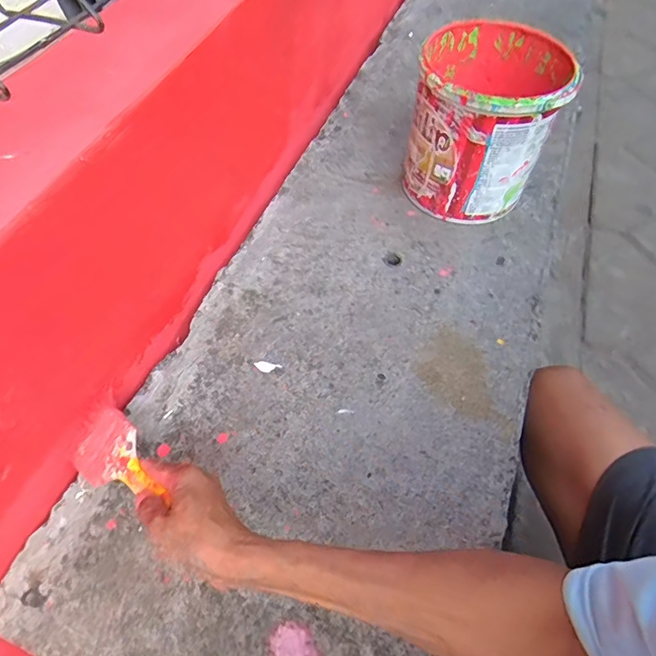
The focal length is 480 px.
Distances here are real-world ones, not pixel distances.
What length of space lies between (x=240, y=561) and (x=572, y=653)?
21.8 centimetres

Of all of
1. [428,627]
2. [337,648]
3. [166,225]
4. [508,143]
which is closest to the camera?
[428,627]

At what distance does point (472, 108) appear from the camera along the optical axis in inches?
21.25

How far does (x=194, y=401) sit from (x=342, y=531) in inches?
8.14

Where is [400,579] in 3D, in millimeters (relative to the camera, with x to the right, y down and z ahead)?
(49, 170, 327)

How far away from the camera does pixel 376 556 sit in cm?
34.5

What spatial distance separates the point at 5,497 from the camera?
0.407 m

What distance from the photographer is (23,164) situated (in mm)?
355

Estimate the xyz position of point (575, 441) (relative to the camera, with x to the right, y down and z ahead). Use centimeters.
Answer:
(27.0, 12.4, 52.4)

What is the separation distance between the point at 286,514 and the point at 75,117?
395 mm

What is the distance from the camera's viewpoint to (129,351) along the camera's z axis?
1.682ft

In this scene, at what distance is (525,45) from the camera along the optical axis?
0.631 meters

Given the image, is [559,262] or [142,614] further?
[559,262]

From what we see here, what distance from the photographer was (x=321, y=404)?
0.524 m

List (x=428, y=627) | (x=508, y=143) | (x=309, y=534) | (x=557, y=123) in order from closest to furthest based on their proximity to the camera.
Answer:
1. (x=428, y=627)
2. (x=309, y=534)
3. (x=508, y=143)
4. (x=557, y=123)

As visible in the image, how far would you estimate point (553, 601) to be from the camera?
306mm

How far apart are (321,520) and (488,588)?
0.593 ft

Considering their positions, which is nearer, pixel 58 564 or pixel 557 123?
pixel 58 564

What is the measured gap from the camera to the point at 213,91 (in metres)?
0.530

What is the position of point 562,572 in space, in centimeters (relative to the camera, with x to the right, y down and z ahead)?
(15.7, 16.3, 32.2)

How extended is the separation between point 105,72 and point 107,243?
153mm

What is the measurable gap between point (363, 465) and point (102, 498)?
0.258 metres

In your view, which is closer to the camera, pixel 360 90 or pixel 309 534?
pixel 309 534
